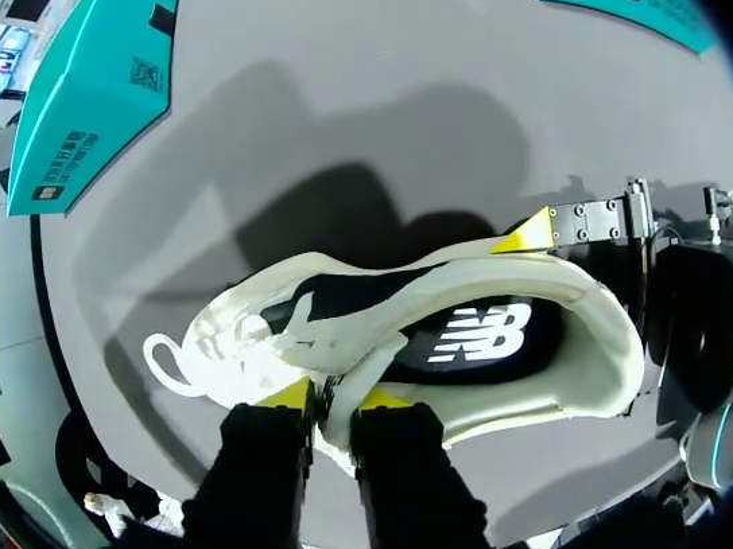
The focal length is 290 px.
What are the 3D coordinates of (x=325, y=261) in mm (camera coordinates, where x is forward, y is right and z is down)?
(191, -28, -9)

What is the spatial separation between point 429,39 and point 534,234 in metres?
0.172

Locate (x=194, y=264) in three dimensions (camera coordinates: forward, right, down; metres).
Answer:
(0.232, -0.159, -0.010)

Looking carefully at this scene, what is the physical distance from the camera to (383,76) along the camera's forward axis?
17.7 cm

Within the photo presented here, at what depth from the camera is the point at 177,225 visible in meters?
0.231

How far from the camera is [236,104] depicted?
20.2cm

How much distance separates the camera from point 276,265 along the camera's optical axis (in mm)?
194

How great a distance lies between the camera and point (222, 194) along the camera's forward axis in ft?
0.708

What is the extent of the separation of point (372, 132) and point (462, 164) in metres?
0.067

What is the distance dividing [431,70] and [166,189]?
10.54 inches

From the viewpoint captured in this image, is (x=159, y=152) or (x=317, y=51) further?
(x=159, y=152)

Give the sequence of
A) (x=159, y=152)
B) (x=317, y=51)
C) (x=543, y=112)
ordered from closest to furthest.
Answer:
(x=543, y=112) < (x=317, y=51) < (x=159, y=152)

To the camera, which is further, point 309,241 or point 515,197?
point 309,241

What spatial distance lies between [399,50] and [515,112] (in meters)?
0.099

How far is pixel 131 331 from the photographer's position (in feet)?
0.896

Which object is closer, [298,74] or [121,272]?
[298,74]

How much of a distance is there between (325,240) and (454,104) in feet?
0.455

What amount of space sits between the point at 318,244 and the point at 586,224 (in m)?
0.174

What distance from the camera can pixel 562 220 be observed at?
4.50 inches

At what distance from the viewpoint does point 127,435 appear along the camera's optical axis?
0.336 metres

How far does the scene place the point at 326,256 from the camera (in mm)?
194

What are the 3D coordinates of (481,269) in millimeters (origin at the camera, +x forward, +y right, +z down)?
(108, 46, -2)

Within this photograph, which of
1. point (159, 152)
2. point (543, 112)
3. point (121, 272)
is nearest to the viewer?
point (543, 112)
